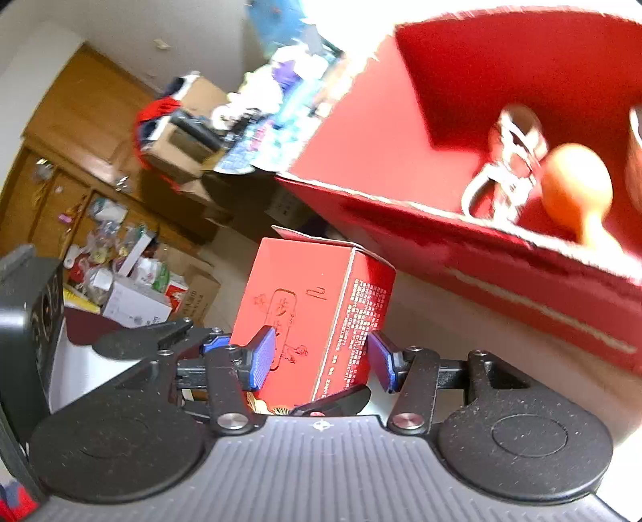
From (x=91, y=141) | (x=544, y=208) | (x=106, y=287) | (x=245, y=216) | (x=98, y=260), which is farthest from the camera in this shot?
(x=98, y=260)

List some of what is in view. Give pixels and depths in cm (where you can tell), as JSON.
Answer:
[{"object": "red-white clasp", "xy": [509, 169], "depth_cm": 19.2}, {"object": "carton", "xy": [305, 289], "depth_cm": 15.8}, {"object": "wooden cabinet", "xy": [79, 140], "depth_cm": 152.6}, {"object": "big box", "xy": [482, 260]}, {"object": "pale tabletop", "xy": [461, 334], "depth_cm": 20.0}]

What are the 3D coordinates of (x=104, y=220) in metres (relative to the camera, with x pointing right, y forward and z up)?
(-1.807, 1.974, 0.333)

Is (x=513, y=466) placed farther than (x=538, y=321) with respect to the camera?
No

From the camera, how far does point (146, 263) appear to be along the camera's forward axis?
178.5 cm

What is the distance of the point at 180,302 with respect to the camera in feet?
6.031

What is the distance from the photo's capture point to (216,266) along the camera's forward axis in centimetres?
213.5

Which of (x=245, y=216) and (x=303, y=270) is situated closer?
(x=303, y=270)

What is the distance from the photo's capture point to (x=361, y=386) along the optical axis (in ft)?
0.528

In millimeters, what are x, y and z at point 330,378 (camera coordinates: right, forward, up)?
(3, 144, -59)

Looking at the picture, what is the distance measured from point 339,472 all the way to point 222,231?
241.7 centimetres

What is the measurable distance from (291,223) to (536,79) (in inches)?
47.91

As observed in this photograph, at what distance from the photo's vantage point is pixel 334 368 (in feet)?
0.476

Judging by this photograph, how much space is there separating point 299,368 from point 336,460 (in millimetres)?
102

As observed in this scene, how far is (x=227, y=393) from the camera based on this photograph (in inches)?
2.65

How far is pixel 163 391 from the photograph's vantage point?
0.063 metres

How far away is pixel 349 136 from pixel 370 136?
25mm

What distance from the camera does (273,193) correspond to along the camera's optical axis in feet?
4.100
